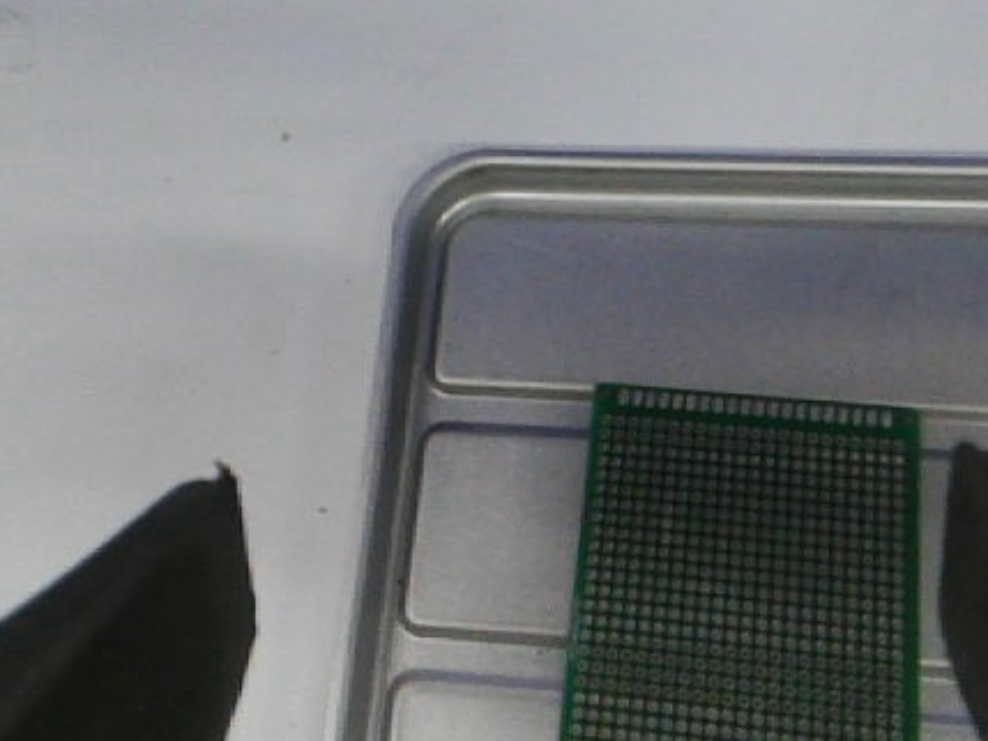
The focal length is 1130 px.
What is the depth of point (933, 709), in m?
0.194
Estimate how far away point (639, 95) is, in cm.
24.5
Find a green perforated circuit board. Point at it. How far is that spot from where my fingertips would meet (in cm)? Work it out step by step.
Where the fingertips would meet: pixel (602, 551), depth ≈ 11.7 cm
Green perforated circuit board: pixel (742, 680), depth ≈ 19.9 cm
Forward = object depth − fingertip depth = 19.9 − 11.7 = 8.2 cm
Right of the fingertips ≈ 2.7 cm
Down from the fingertips ≈ 4.5 cm
Distance = √(forward² + right² + down²) = √(8.2² + 2.7² + 4.5²) = 9.7 cm
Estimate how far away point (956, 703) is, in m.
0.194
